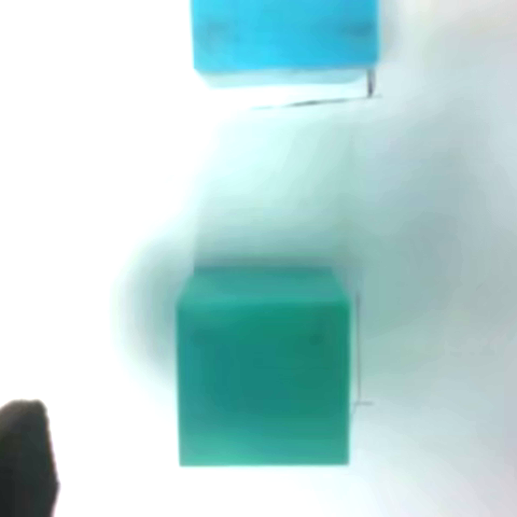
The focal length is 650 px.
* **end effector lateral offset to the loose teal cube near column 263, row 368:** Left 2 millimeters
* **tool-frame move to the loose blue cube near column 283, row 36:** Right 3 millimeters / up 64 millimeters / forward 46 millimeters
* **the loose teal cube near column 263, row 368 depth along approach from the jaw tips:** 27 millimeters
